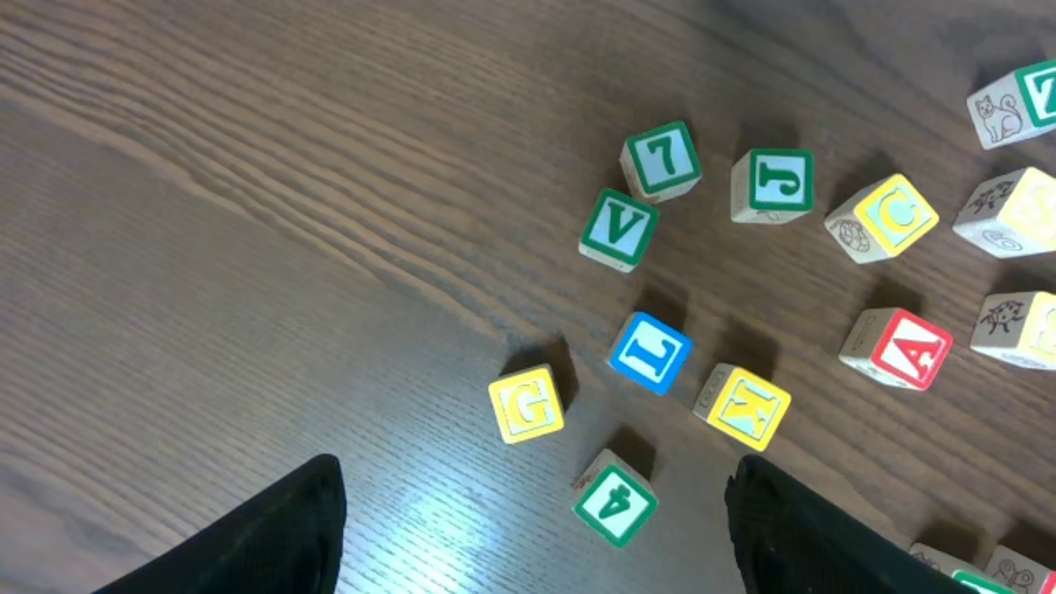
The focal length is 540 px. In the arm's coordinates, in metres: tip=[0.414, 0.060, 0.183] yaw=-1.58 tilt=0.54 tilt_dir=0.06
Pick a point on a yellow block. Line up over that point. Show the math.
Yellow block: pixel (525, 403)
Spot straight below the gripper: (541, 397)
Error right in the picture: about -0.007 m
Error up in the picture: about -0.003 m
Picture right, in the arm's axes = (cos(yaw), sin(yaw)) = (cos(-1.58), sin(-1.58)) = (-0.009, -1.000)
Picture up, in the arm's axes = (-sin(yaw), cos(yaw)) = (1.000, -0.009)
Move = error right * picture right + error up * picture up = -0.007 * (-0.009, -1.000) + (-0.003) * (1.000, -0.009) = (-0.003, 0.007) m
Goal = tip + move = (0.414, 0.060) + (-0.003, 0.007) = (0.411, 0.067) m
Length of the move = sqrt((-0.003)^2 + 0.007^2) = 0.008 m
Already lined up (within 0.02 m)? 0.008 < 0.02, so yes
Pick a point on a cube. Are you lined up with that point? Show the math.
Cube: pixel (885, 216)
Spot straight below the gripper: (541, 397)
Error right in the picture: about 0.160 m
Error up in the picture: about 0.086 m
Picture right, in the arm's axes = (cos(yaw), sin(yaw)) = (cos(-1.58), sin(-1.58)) = (-0.009, -1.000)
Picture up, in the arm's axes = (-sin(yaw), cos(yaw)) = (1.000, -0.009)
Move = error right * picture right + error up * picture up = 0.160 * (-0.009, -1.000) + 0.086 * (1.000, -0.009) = (0.085, -0.161) m
Goal = tip + move = (0.414, 0.060) + (0.085, -0.161) = (0.499, -0.101) m
Length of the move = sqrt(0.085^2 + (-0.161)^2) = 0.182 m
Lined up (within 0.02 m)? 0.182 >= 0.02, so no
